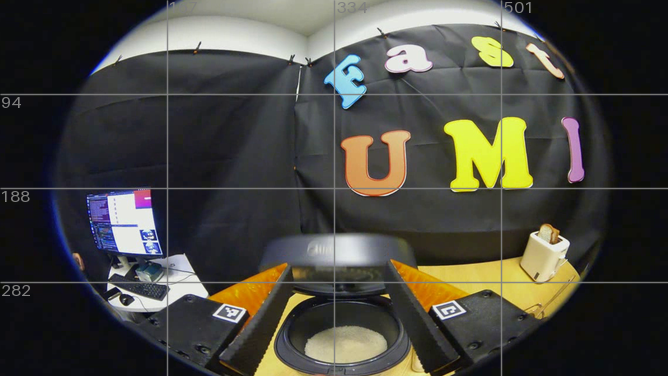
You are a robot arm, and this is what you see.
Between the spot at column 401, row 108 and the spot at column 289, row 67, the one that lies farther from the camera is the spot at column 289, row 67.
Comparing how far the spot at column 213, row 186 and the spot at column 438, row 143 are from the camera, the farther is the spot at column 213, row 186.
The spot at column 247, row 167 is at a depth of 31.6 inches.
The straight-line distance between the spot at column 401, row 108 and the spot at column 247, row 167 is 29.2 inches.
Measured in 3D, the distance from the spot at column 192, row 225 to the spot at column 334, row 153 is 30.3 inches.
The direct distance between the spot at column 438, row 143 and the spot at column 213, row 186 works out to 37.0 inches.
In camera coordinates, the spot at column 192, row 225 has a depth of 25.3 inches.
